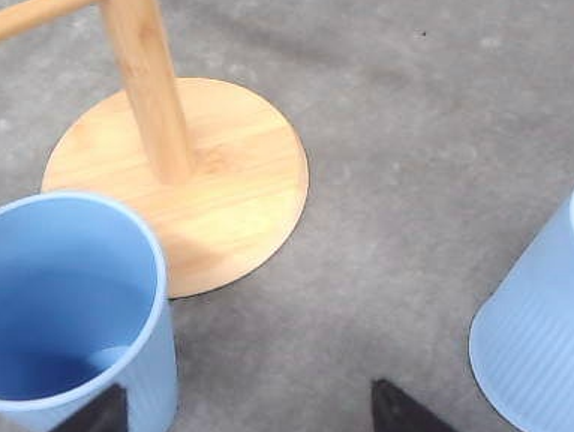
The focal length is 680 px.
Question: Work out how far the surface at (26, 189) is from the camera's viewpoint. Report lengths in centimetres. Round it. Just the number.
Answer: 39

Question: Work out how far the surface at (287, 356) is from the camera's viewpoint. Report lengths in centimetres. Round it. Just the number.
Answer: 32

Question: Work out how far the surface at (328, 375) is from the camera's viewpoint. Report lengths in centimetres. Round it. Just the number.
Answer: 32

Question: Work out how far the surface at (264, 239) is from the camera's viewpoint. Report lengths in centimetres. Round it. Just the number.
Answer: 35

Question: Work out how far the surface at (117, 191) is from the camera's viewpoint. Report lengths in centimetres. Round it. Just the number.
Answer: 37

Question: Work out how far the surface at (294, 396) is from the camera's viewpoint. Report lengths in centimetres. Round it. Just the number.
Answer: 31

